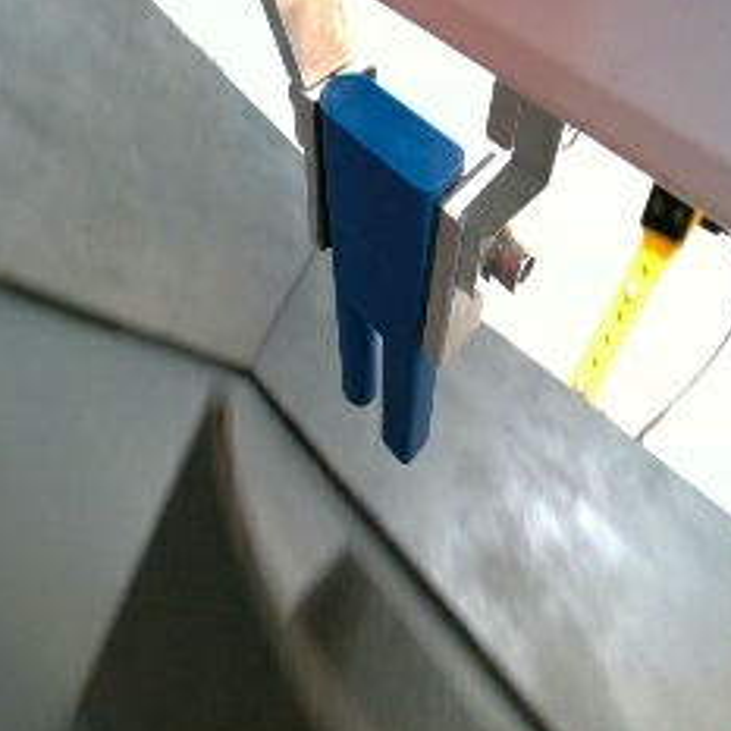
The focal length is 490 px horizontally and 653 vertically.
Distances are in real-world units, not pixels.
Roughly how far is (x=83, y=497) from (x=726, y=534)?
395 millimetres

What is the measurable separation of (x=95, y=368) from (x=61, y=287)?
0.167 feet

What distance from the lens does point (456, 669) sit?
0.905 ft

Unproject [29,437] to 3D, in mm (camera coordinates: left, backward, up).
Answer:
(135, -193, -22)

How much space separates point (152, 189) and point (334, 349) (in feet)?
0.573

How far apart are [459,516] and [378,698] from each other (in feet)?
0.585

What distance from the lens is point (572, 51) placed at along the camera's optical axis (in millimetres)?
70

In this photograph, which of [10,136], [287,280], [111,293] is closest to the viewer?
[10,136]

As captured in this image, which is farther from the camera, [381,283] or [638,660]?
[638,660]

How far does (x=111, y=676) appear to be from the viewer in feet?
0.402

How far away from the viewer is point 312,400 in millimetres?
404

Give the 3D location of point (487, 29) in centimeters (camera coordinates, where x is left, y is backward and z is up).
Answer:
(-1.9, -7.7, 3.9)

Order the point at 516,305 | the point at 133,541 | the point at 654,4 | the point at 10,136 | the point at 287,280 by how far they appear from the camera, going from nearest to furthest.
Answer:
1. the point at 654,4
2. the point at 133,541
3. the point at 10,136
4. the point at 287,280
5. the point at 516,305

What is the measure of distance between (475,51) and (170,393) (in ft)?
0.902

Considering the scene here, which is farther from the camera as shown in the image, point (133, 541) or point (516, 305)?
point (516, 305)

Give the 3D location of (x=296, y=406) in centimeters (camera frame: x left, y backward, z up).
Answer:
(5.6, -40.0, -2.5)

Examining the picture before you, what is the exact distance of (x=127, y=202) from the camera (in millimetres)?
336

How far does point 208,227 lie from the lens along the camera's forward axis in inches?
15.72

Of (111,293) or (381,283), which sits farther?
(111,293)

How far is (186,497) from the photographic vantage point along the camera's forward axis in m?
0.118

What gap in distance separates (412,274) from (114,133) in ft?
0.984

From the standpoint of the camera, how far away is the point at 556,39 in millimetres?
70

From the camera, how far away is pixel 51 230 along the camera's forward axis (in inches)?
11.35
